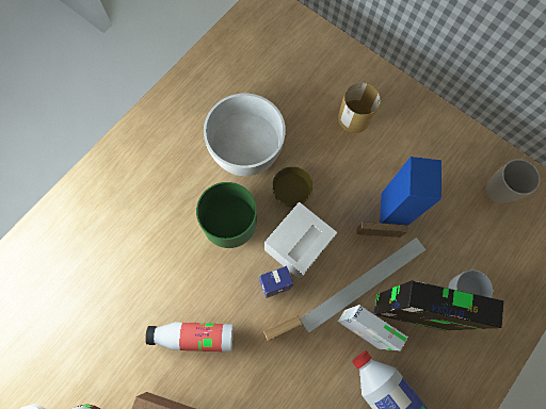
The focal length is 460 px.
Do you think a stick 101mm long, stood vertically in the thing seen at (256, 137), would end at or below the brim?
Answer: No
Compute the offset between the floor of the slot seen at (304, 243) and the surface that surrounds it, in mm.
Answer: Approximately 5mm
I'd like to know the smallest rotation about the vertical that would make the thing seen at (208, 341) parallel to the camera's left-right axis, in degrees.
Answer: Approximately 2 deg
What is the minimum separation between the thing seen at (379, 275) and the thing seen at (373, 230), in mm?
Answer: Approximately 16mm
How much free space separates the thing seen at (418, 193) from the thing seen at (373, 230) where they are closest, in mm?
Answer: Approximately 7mm
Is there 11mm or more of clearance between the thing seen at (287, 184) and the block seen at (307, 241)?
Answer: No
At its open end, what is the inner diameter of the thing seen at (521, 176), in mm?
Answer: Approximately 60mm
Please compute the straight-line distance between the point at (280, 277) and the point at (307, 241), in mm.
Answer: Approximately 77mm
